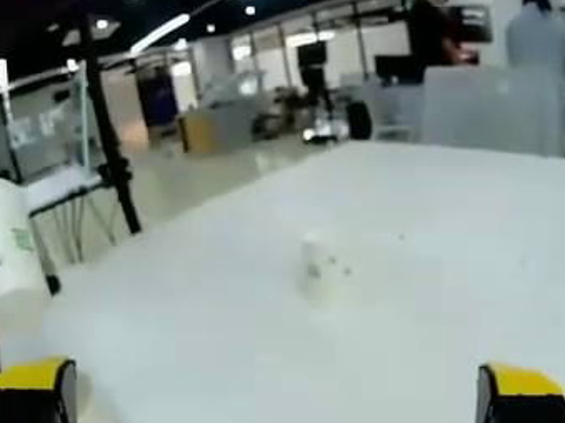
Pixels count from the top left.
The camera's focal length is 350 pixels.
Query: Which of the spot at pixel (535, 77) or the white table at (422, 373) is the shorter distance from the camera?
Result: The white table at (422, 373)
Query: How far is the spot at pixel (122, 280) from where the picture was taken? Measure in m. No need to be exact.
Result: 0.56 meters
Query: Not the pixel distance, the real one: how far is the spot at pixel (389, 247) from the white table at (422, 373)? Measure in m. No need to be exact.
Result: 0.26 meters
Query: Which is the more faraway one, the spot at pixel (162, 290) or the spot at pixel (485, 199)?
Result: The spot at pixel (485, 199)
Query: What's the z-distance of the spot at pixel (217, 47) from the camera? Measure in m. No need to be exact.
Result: 5.73 meters
